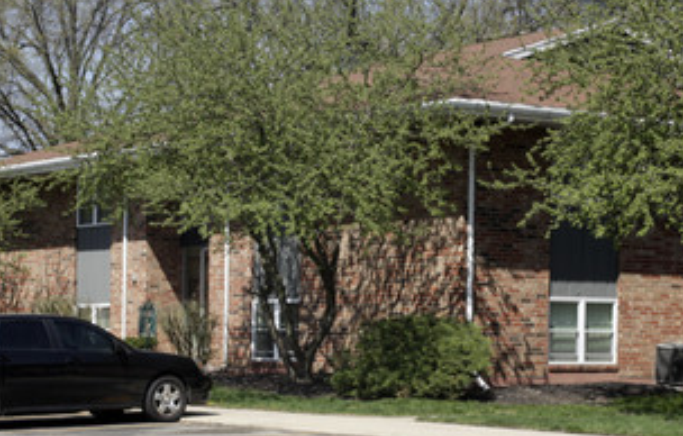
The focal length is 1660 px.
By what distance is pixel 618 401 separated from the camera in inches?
992

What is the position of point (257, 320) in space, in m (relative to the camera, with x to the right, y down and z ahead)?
(-1.62, 1.97, 32.43)

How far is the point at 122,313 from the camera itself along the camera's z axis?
36376mm

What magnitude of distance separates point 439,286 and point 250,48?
4982 mm

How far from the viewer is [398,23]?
26.6 meters

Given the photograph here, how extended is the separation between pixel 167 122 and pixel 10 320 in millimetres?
5231

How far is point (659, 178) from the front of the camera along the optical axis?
69.7ft

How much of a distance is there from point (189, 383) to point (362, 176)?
3.97m

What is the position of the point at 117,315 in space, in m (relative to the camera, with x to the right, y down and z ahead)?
(-4.83, 2.11, 36.54)

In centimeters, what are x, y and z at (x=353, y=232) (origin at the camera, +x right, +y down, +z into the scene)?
(22, 25, 2908)

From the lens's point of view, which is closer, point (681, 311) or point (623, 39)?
point (623, 39)

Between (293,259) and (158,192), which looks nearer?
(158,192)

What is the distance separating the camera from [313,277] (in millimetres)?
30222

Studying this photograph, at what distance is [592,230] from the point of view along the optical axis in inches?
1098

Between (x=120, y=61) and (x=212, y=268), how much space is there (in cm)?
688

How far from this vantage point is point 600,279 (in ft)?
94.0

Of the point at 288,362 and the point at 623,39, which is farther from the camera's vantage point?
the point at 288,362

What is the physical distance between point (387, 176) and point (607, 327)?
20.4 ft

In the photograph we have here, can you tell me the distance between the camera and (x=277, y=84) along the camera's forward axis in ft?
84.2

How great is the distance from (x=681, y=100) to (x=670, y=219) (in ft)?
5.32

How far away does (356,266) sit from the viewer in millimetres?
29081
